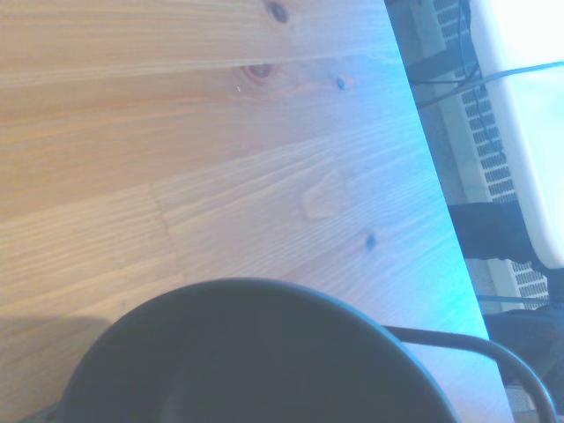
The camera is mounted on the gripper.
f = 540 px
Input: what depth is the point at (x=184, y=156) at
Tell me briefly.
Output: 246 mm.
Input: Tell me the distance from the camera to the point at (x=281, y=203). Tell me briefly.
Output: Around 284 mm.
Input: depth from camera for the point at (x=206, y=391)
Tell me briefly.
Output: Close to 193 mm.
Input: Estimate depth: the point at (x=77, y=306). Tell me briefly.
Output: Maybe 199 mm.
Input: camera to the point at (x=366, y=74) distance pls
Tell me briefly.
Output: Around 365 mm.
